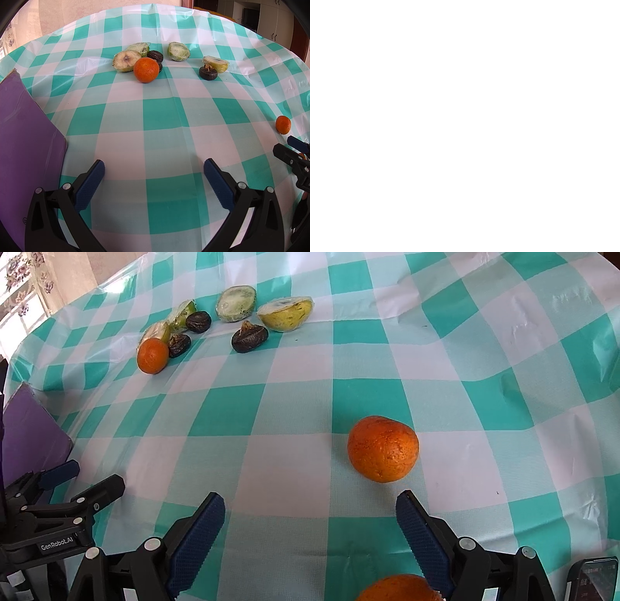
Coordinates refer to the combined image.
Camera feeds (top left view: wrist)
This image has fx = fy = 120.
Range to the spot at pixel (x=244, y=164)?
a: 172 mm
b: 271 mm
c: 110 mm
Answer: c
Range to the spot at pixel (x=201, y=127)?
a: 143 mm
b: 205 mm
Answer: a
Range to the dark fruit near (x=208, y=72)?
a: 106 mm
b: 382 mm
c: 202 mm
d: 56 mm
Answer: c
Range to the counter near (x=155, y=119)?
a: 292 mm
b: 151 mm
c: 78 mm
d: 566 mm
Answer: b
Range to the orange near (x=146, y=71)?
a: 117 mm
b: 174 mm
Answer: b
